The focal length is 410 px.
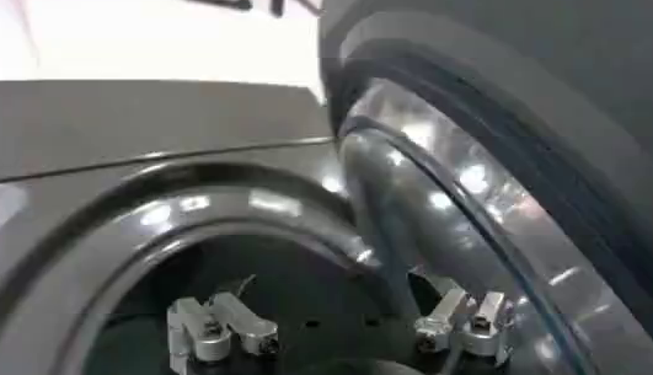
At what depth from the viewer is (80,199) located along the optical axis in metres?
0.42

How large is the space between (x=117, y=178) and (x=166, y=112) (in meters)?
0.14

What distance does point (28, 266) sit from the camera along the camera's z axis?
14.13 inches

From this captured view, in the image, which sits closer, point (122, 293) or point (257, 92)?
point (122, 293)

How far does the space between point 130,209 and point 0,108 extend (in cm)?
18.2

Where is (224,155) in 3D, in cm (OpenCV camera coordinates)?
(-14.5, -4.5, 57.4)

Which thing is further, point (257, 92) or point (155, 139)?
point (257, 92)

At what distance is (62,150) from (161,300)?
209 mm

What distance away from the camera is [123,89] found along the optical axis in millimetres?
549

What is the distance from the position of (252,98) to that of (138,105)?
19.4 cm

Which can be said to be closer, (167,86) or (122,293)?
(122,293)

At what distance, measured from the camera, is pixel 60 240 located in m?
0.39

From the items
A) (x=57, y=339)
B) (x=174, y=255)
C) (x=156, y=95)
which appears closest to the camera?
(x=57, y=339)

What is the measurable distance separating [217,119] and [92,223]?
0.25 meters

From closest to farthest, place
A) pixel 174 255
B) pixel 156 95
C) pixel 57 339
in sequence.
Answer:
pixel 57 339, pixel 174 255, pixel 156 95

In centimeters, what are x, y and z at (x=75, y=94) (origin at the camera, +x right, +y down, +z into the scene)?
(-31.7, -11.8, 50.3)

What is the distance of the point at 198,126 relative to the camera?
1.910 ft

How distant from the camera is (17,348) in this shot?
31.6 centimetres

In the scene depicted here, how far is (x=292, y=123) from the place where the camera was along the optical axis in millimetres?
702

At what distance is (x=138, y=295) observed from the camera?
0.39 m

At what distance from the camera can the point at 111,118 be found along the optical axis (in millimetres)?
510

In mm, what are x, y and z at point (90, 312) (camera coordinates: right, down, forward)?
(-212, 113, 357)

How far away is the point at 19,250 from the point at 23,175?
0.298ft
